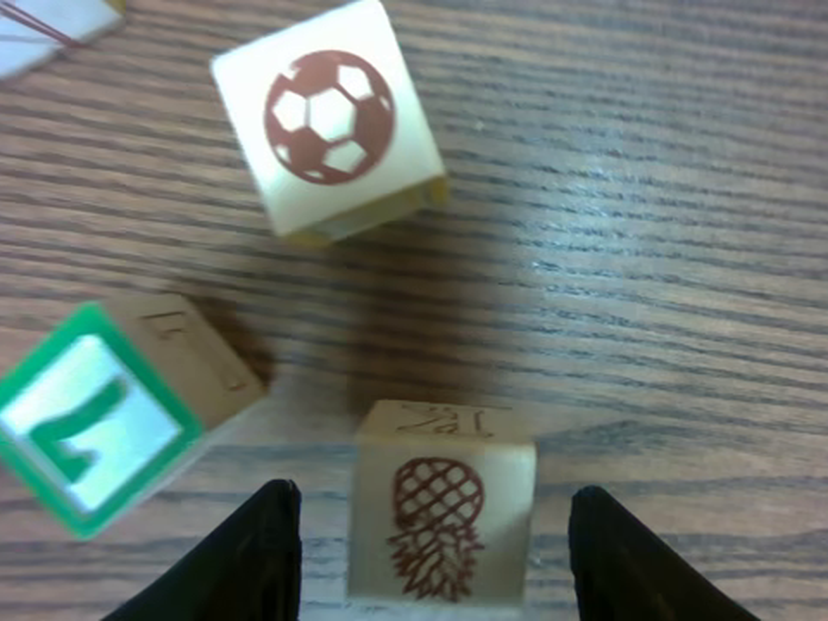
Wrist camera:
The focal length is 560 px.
Wider than 4.6 cm? I mean the soccer-ball cube at (328,104). (yes/no)
No.
The soccer-ball cube at (328,104) — depth in cm? Leave out the unit.
8.9
